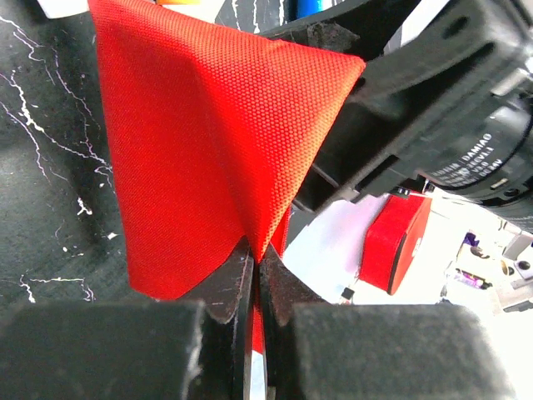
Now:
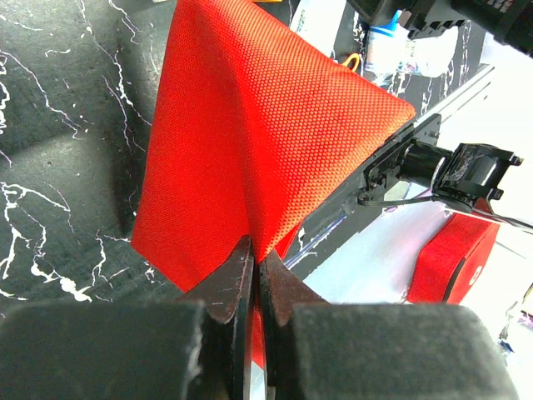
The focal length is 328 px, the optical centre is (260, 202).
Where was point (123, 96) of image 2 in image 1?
[30, 122]
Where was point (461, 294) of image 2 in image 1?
[406, 266]
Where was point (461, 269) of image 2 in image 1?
[404, 243]
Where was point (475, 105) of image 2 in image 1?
hidden
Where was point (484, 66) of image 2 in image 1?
hidden
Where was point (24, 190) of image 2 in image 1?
out of view
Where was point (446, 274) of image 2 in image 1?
[392, 250]
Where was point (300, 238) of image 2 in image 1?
hidden
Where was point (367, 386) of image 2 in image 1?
on the gripper
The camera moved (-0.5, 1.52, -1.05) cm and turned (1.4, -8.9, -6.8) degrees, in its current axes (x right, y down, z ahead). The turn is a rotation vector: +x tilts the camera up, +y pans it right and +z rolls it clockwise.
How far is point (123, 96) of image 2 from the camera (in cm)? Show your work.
Match in image 1: (30, 122)
Lens distortion: small
Corrected for the turn = (30, 122) rotated by (-1.4, 8.9, 6.8) degrees = (109, 116)
Parallax in y = 116 - 96 = 20 px
Pixels from centre = 116 - 202 = -86 px
Depth = (focal length * move down - pixels from centre * move ahead) / parallax = (328 * 1.52 - (-86) * (-1.05)) / 20 = (498.56 - 90.3) / 20 = 408.26 / 20 = 20.4 cm
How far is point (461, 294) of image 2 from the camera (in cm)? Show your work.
Match in image 1: (406, 266)
Lens distortion: small
Corrected for the turn = (406, 266) rotated by (-1.4, 8.9, 6.8) degrees = (463, 302)
Parallax in y = 302 - 294 = 8 px, too small to triangulate
Estimated depth ≈ 84.7 cm
